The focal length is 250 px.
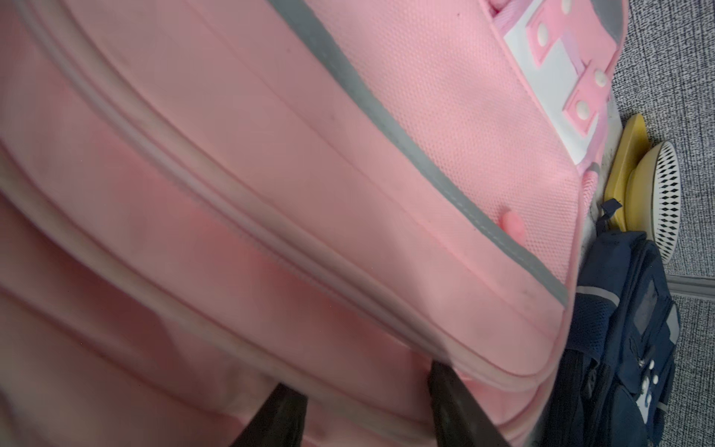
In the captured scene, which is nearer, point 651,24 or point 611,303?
point 611,303

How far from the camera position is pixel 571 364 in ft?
0.995

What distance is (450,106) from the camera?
10.5 cm

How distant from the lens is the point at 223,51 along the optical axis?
66mm

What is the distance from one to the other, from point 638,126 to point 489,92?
0.538 metres

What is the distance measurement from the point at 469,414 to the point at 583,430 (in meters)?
0.354

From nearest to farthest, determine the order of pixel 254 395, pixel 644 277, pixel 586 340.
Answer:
pixel 254 395 → pixel 586 340 → pixel 644 277

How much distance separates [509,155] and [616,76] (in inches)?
19.89

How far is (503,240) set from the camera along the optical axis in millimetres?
118

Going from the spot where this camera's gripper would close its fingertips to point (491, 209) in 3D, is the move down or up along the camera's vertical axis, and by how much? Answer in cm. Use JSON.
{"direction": "up", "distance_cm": 5.7}

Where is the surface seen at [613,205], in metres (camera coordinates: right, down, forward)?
(0.375, -0.028, 0.371)

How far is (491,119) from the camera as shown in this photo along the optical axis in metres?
0.118

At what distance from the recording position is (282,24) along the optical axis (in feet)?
0.240

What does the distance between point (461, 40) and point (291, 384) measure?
0.135 metres

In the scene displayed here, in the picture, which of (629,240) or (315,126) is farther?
(629,240)

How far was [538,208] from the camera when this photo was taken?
0.137m

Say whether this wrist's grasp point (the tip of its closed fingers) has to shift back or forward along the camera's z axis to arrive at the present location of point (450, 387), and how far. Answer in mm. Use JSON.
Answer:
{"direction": "back", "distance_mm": 19}

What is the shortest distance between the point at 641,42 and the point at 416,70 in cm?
53.7

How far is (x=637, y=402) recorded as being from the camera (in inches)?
14.25

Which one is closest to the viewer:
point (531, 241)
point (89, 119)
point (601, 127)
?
point (89, 119)

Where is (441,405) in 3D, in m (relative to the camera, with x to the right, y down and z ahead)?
(0.025, 0.053, 0.078)

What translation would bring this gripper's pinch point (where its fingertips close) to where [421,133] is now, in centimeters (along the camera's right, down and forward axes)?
(2.4, -8.4, 0.4)

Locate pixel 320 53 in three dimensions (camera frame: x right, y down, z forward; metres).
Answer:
(-0.013, -0.051, 0.079)

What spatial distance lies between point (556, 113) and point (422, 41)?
117mm

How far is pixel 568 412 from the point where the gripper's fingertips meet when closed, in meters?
0.335

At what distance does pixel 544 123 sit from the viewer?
143mm

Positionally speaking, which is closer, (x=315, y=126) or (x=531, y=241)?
(x=315, y=126)
